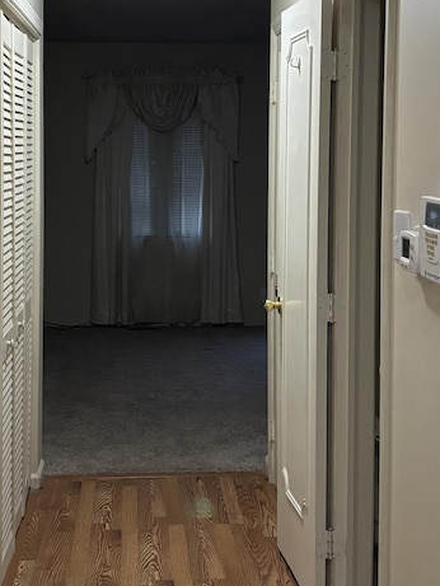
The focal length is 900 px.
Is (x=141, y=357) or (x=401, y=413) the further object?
(x=141, y=357)

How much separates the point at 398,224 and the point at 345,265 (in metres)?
0.86

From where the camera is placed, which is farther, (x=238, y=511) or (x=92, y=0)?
(x=92, y=0)

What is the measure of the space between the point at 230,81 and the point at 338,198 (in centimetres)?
510

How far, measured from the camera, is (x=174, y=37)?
24.6 feet

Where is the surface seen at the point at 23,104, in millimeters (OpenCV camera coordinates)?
(-812, -777, 3640)

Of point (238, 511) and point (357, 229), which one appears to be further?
point (238, 511)

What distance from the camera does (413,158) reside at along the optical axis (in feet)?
6.98

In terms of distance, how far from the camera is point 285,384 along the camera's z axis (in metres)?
3.66

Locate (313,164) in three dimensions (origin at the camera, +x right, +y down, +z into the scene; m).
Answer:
(0.31, -0.43, 3.04)

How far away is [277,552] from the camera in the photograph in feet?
12.2

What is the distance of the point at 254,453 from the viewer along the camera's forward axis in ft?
16.1

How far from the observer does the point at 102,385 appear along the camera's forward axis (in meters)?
6.18

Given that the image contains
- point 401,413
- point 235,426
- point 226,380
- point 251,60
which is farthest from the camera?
point 251,60

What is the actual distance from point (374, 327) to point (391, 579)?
0.94 meters

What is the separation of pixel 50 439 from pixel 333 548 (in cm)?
229

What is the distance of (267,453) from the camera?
4.66m

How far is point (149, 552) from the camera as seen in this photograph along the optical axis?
3.68 m

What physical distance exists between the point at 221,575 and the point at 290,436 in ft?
1.88

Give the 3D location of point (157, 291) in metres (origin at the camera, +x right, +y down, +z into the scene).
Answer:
(-0.57, -0.01, 8.16)

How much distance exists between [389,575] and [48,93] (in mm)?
6281

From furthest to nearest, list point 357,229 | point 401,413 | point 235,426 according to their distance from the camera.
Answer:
point 235,426 > point 357,229 > point 401,413

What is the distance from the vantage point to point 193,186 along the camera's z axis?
8049mm
